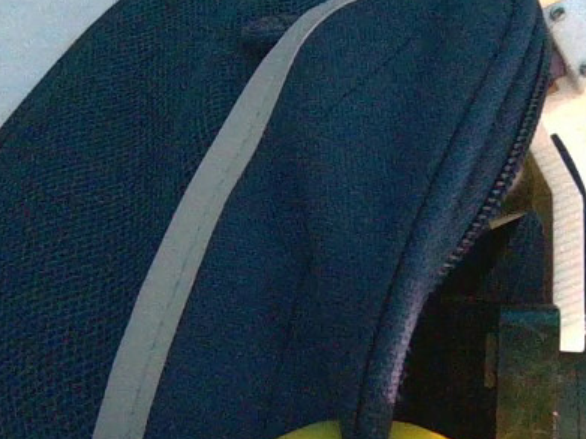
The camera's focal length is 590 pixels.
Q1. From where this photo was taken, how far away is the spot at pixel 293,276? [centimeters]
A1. roughly 11.5 centimeters

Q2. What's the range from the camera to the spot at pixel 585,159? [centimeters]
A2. roughly 35.7 centimeters

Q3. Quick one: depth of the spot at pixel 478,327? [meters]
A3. roughly 0.103 meters

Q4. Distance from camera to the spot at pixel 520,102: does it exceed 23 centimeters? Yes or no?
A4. no

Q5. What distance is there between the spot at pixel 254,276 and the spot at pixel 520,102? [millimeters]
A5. roughly 61 millimeters

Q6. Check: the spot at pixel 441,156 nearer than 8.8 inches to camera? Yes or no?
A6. yes

